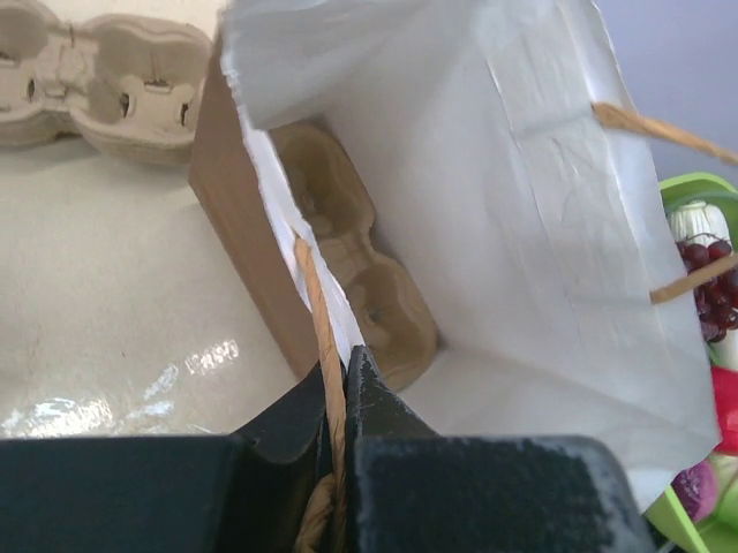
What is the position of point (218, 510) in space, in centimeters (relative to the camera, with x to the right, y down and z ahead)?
(-1.2, 1.7, 3.3)

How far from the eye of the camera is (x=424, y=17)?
19.8 centimetres

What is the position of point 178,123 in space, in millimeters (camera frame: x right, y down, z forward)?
(-165, -130, 371)

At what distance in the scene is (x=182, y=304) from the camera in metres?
0.371

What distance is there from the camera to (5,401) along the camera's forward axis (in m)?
0.321

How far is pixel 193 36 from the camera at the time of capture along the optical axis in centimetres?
34.6

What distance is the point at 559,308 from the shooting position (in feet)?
0.728

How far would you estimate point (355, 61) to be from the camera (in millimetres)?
231

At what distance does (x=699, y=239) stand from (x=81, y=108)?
0.570 meters

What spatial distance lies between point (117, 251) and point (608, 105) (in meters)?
0.362

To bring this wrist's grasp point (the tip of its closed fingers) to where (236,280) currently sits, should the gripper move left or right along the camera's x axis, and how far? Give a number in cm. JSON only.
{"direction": "left", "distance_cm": 11.2}

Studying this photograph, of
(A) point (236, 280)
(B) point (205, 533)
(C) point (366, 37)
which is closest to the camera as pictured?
(B) point (205, 533)

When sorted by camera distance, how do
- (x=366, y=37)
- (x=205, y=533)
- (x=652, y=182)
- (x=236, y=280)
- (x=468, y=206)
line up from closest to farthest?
(x=205, y=533)
(x=652, y=182)
(x=366, y=37)
(x=468, y=206)
(x=236, y=280)

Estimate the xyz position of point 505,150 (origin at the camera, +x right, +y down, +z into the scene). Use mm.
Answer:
(61, -62, 212)

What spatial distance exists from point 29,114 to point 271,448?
0.352m

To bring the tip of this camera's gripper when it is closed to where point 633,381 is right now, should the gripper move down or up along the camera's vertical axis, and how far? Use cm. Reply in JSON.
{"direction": "down", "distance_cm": 2.1}

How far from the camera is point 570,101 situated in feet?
0.579

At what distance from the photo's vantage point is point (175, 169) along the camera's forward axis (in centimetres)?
39.5

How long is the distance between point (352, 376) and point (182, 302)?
0.993 feet

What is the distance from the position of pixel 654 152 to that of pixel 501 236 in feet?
1.420

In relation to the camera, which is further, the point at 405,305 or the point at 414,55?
the point at 405,305

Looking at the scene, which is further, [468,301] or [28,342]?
[28,342]

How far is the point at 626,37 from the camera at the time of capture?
0.523 metres

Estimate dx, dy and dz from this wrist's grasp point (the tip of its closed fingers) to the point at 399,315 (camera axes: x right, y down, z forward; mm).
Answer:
(25, 1, 180)

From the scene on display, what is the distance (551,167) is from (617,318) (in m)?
0.072

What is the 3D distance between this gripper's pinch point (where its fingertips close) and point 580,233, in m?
0.117

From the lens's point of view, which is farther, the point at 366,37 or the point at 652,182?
the point at 366,37
